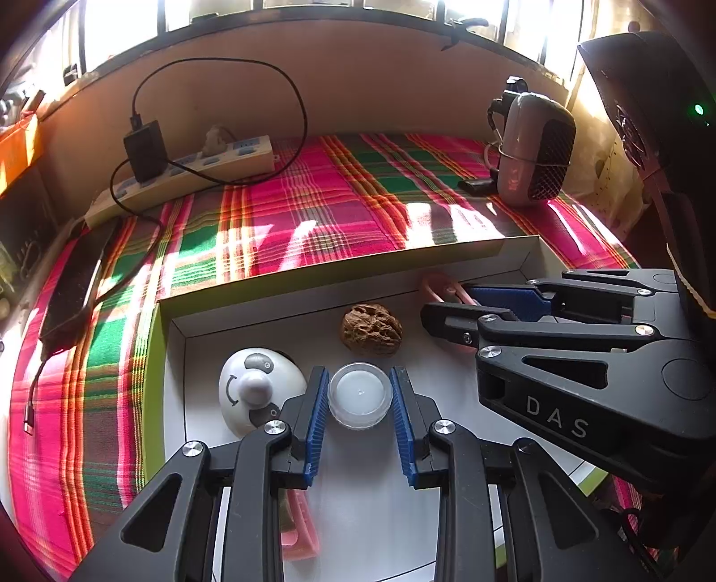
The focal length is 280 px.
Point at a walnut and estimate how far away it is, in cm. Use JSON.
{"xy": [369, 328], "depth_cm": 12.1}
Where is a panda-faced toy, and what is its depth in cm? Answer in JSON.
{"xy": [257, 378], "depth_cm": 10.2}
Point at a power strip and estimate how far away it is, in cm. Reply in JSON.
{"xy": [245, 158], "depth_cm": 24.7}
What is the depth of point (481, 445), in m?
0.072
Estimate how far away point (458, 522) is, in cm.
4.3
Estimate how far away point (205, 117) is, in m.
0.276
